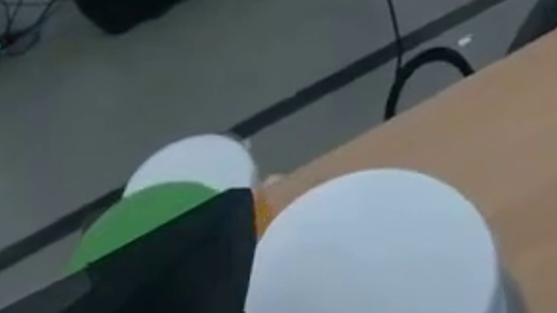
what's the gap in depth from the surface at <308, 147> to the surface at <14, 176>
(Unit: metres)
0.29

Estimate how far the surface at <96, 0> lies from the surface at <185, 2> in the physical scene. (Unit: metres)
0.32

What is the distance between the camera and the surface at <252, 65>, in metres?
2.05

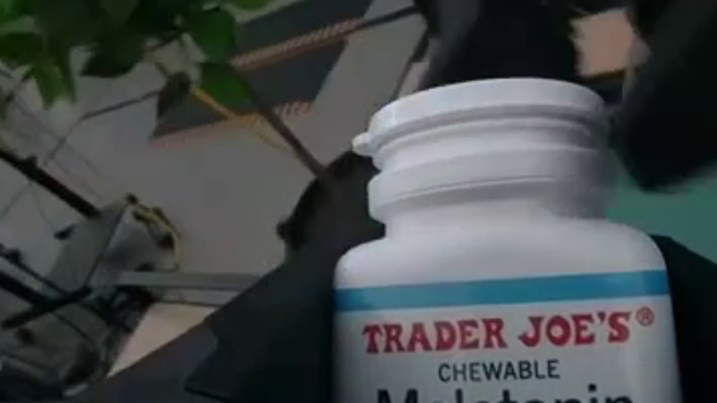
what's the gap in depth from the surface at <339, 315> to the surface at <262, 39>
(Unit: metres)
3.75

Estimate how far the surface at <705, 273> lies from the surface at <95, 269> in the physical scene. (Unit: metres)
3.29

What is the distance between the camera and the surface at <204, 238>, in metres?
2.77

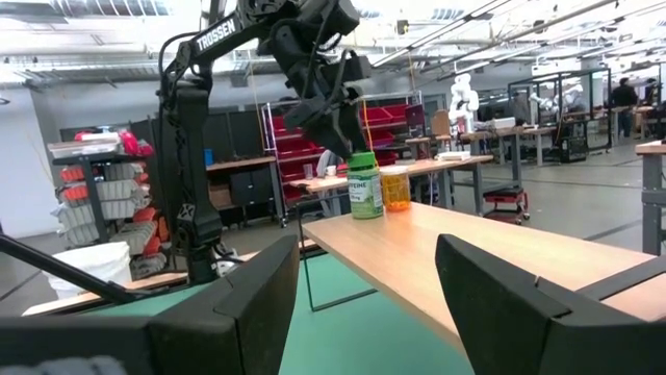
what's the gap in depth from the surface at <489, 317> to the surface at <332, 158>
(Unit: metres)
3.42

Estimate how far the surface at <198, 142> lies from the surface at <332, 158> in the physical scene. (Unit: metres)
2.86

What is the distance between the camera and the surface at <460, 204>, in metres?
3.74

